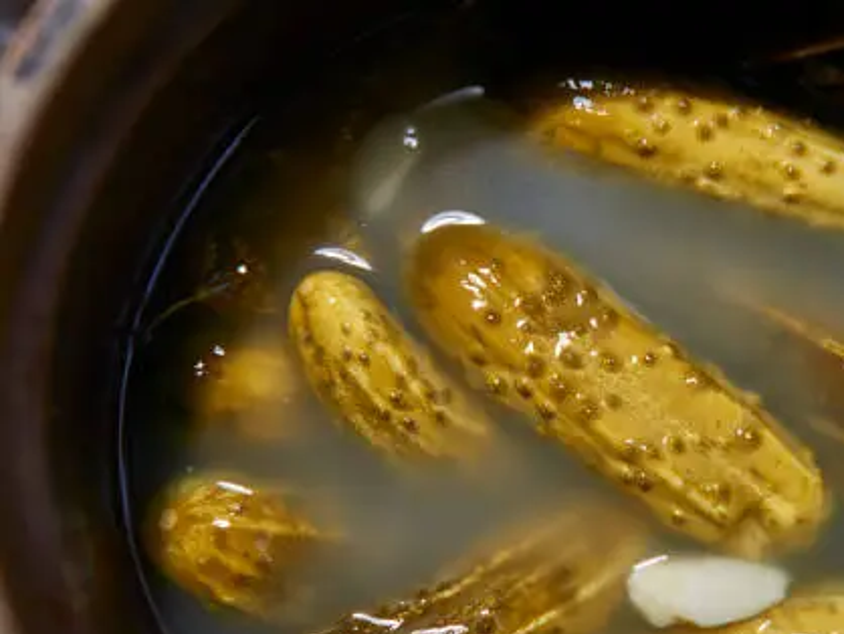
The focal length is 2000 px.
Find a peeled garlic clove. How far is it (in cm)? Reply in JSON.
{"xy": [703, 590], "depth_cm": 40.2}
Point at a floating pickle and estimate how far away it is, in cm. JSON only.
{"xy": [742, 158], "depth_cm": 41.1}
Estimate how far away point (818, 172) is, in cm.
41.0
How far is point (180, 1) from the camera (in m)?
0.371
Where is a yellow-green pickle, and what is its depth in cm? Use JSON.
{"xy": [614, 390], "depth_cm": 39.7}
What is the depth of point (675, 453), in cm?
39.7
